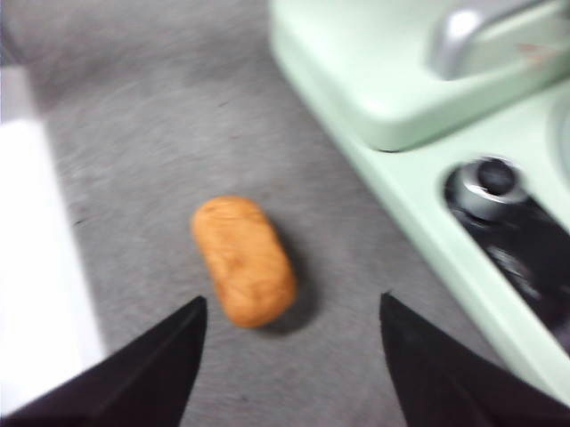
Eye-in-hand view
[request] Which side is the chrome handle located at (472, 17) on compared to the orange-brown potato located at (248, 264) in the image, right or left?
[reply] right
[request] Does the orange-brown potato located at (248, 264) need to move down or up in the image so that it reaches the chrome handle located at (472, 17)?
[reply] up
